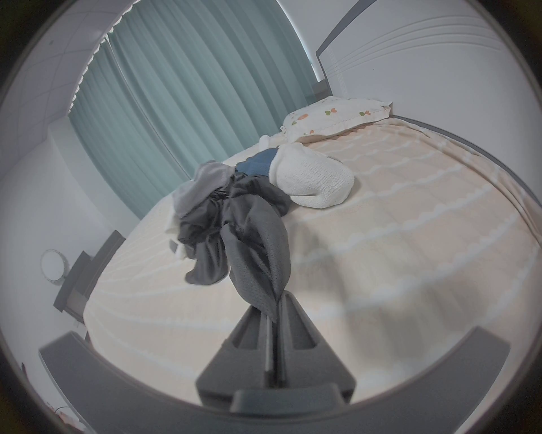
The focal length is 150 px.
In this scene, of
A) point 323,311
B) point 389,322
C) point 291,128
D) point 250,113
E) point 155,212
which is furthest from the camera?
point 250,113

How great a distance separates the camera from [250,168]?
0.322m

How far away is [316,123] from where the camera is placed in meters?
0.470

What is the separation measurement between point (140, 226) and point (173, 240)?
114.4 centimetres

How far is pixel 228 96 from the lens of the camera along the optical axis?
1.096 metres

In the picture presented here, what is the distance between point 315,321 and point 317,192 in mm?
185

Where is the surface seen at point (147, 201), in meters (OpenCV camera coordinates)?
(-2.017, -0.257, 1.963)

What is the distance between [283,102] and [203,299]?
1.555 m

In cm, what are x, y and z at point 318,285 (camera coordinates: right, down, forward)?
(5.7, 8.1, 16.1)

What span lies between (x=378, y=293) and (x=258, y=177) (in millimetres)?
237

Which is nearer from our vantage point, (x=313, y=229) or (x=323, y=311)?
(x=323, y=311)

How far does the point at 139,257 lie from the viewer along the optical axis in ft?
1.646

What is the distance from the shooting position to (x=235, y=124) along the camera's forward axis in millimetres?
1272

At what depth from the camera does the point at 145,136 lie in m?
1.283

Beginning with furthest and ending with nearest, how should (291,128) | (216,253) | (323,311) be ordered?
(291,128)
(216,253)
(323,311)

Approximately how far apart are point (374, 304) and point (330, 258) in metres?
0.076

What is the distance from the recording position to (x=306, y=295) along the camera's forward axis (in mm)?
158

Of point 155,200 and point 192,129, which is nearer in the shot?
point 192,129

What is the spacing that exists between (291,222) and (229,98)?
145.9cm

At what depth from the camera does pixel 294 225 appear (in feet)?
0.836

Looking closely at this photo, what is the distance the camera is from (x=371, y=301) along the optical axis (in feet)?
0.390

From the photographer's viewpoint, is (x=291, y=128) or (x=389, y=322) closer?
(x=389, y=322)

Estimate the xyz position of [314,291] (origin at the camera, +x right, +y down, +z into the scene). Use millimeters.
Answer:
(52, 87, 158)
